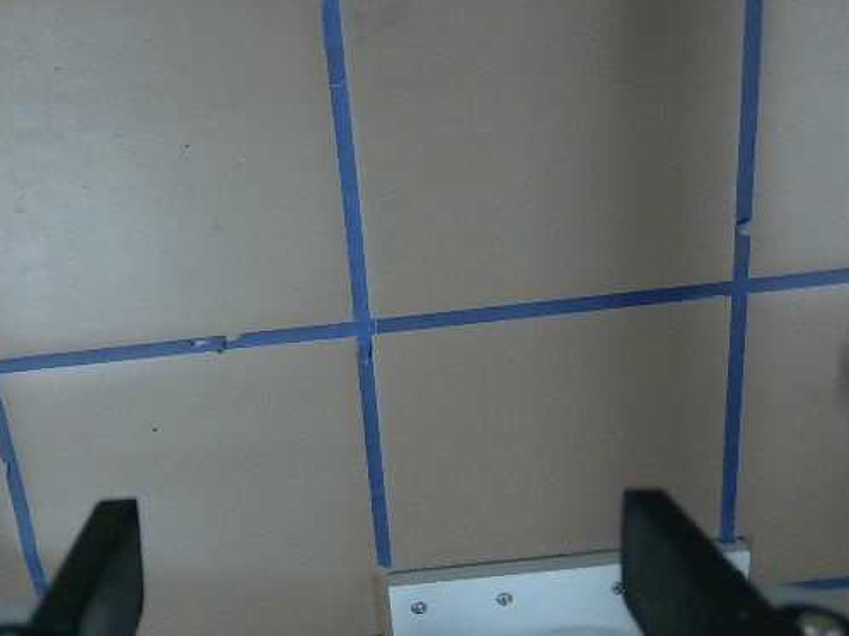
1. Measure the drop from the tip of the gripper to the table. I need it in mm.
The tips are 327 mm up.
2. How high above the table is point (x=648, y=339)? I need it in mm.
Its height is 0 mm.
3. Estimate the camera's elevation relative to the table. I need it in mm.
It's 463 mm up.
